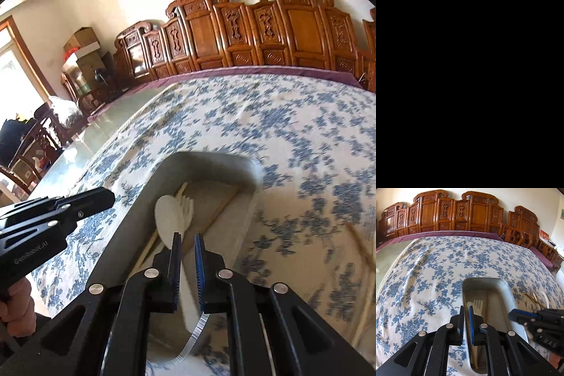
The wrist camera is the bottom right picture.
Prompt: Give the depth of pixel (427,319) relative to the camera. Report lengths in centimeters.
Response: 18.1 centimeters

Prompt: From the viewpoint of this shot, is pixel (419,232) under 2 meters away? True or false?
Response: true

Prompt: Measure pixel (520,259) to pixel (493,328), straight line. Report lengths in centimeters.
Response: 51.9 centimeters

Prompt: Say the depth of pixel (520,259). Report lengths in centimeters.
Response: 46.4 centimeters

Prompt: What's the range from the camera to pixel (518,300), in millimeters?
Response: 255 millimeters

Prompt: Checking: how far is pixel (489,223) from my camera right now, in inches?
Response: 40.7 inches

